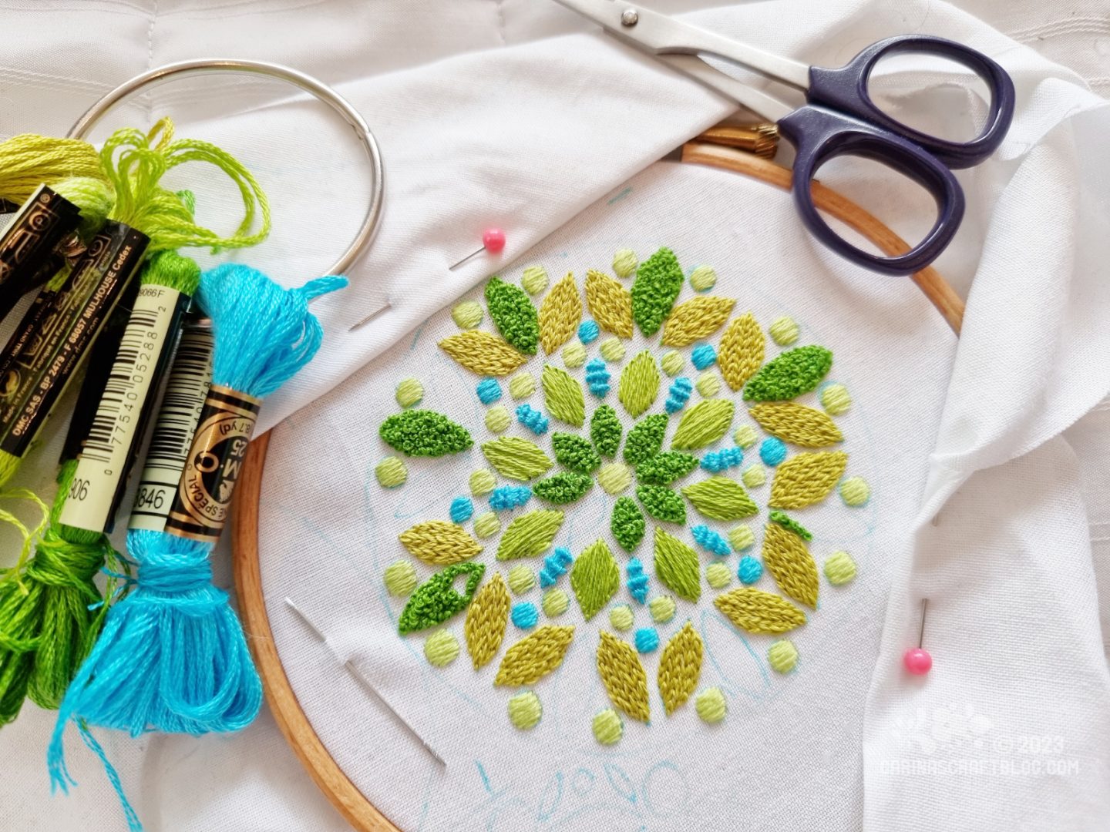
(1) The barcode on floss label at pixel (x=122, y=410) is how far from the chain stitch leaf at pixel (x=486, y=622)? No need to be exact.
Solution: 7 centimetres.
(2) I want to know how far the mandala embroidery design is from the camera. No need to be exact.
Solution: 20 centimetres.
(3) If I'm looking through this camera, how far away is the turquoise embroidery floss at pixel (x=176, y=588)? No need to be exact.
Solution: 18 centimetres.
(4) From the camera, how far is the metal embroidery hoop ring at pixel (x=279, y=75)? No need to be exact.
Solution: 21 centimetres.
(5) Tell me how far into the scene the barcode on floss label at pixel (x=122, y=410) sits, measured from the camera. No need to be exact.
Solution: 19 centimetres.
